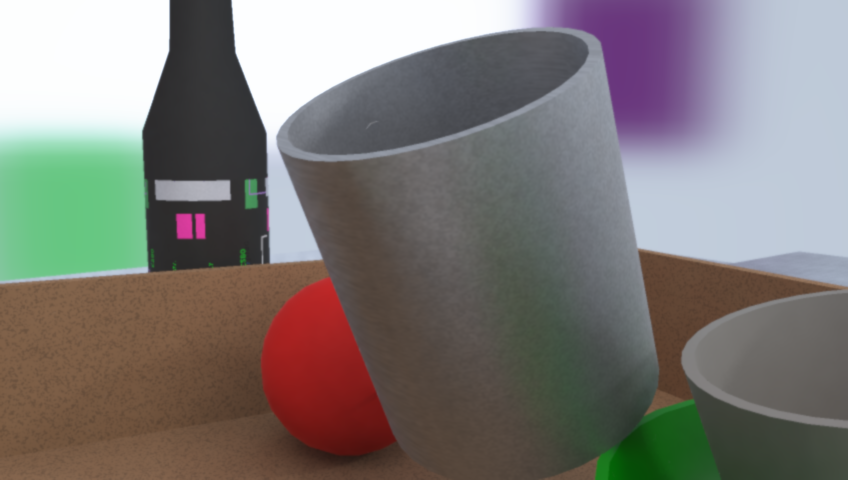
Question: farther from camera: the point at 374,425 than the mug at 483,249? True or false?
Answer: True.

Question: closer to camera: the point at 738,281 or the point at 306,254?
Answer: The point at 738,281.

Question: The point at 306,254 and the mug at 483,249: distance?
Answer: 511.7 centimetres.

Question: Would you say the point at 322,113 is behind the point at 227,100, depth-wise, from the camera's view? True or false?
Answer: False.

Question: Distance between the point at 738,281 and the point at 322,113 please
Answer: 23.1 centimetres.

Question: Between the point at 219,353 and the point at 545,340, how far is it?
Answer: 21.7 centimetres.

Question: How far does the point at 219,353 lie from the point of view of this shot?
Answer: 34.9 centimetres.

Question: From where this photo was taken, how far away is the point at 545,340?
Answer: 17.3 centimetres.

